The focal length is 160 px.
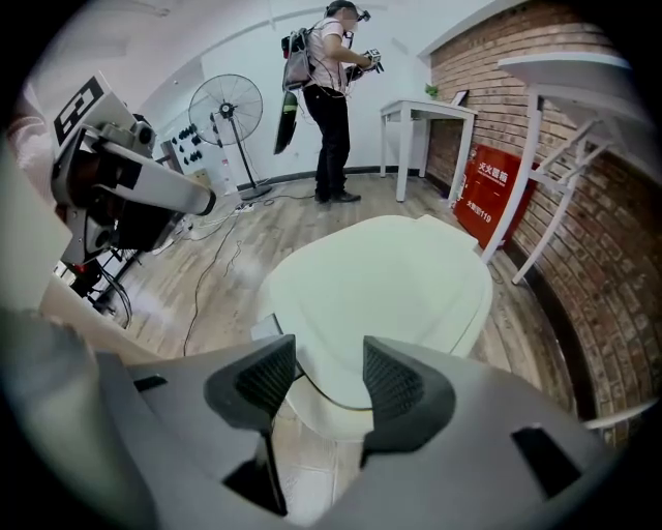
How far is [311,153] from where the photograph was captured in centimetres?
170.1

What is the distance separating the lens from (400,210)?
1.059 metres

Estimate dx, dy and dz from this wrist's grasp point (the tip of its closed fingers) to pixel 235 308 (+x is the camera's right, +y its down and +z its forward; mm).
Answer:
(-430, 160, 501)

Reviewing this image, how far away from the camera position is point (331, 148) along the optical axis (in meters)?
0.924

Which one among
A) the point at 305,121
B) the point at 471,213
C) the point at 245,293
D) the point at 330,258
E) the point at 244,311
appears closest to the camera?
the point at 330,258

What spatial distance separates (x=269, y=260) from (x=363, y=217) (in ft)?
2.185

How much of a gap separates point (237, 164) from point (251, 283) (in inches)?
80.63

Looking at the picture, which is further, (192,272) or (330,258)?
(192,272)

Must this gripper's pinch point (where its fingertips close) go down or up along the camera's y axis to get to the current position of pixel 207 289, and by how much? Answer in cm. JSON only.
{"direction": "down", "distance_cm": 10.1}

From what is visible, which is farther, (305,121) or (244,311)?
(305,121)

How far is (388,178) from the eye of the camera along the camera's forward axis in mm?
1625

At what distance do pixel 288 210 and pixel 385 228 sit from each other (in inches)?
46.72

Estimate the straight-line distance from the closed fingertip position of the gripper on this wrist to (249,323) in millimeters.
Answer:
589

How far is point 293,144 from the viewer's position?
1620mm

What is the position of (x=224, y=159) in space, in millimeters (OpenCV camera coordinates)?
(-1566, -1470, 1732)

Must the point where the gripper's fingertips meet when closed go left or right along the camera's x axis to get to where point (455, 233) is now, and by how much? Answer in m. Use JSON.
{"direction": "right", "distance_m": 0.200}

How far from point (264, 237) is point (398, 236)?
97.5 centimetres

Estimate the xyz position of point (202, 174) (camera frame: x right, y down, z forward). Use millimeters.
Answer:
(-3620, -2405, 3178)

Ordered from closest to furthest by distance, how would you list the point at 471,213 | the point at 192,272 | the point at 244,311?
the point at 244,311 → the point at 471,213 → the point at 192,272

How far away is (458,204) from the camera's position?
877mm

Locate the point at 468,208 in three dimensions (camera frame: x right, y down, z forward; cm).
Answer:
(85.5, -33.4, 76.8)

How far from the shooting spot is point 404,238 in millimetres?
196

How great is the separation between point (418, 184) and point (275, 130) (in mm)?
1794

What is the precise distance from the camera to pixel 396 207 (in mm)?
1092

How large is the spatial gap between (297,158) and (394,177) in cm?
124.0

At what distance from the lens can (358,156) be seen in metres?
1.691

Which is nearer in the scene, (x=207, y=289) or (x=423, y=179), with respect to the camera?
(x=207, y=289)
